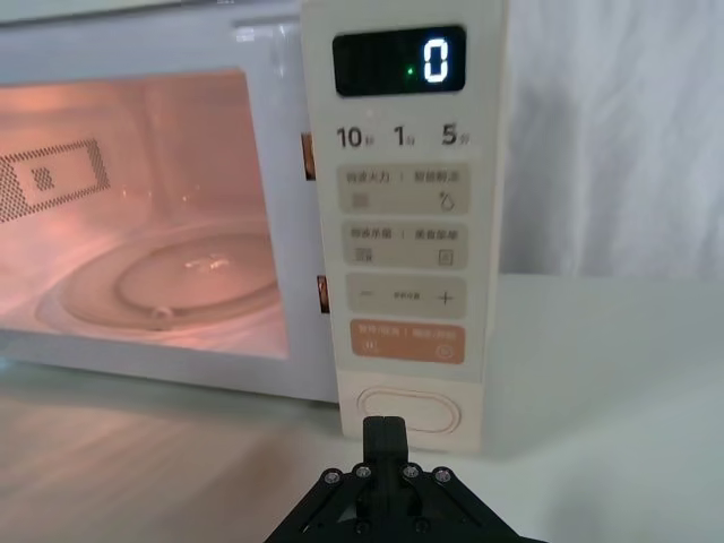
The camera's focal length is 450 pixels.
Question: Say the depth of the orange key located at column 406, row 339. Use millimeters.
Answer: Approximately 228 mm

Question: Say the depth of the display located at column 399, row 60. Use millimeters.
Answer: Approximately 173 mm

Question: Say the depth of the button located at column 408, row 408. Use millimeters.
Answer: Approximately 247 mm

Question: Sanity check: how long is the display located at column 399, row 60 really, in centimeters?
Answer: Approximately 5.2 cm

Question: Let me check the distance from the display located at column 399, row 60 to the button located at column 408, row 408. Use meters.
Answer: Approximately 0.175 m

